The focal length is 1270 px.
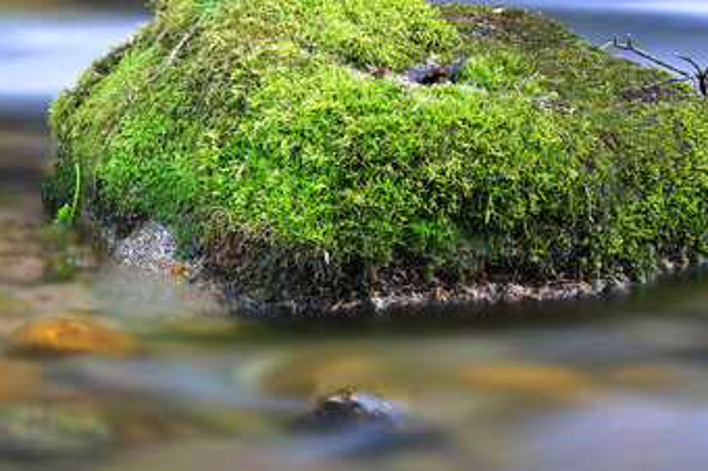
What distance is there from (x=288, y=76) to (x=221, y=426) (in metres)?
1.10

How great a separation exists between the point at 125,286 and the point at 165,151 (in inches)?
16.4

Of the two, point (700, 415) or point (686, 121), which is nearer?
point (700, 415)

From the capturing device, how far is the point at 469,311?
335 cm

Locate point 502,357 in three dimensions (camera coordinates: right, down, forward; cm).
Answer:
(37, 30, 316)

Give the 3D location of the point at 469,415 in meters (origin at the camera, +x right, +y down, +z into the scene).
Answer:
(0.26, 0.41, 2.89)

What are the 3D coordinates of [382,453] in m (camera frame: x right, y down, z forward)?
(0.06, 0.46, 2.68)

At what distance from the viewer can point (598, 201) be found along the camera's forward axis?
3.51 metres

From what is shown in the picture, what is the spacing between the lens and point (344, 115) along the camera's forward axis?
3.33 metres

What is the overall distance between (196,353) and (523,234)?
942 millimetres

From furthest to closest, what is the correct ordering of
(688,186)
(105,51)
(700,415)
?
(105,51), (688,186), (700,415)

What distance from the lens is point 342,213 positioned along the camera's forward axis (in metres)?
3.25

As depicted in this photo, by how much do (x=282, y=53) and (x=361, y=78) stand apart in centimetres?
25

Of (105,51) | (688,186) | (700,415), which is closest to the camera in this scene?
(700,415)

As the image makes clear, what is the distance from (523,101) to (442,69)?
0.26m

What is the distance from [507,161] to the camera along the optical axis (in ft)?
11.1

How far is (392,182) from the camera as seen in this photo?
129 inches

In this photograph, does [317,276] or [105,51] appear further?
[105,51]

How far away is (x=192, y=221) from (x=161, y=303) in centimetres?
25

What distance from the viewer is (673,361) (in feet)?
10.5

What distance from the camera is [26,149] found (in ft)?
16.2

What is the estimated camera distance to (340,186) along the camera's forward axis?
328 centimetres
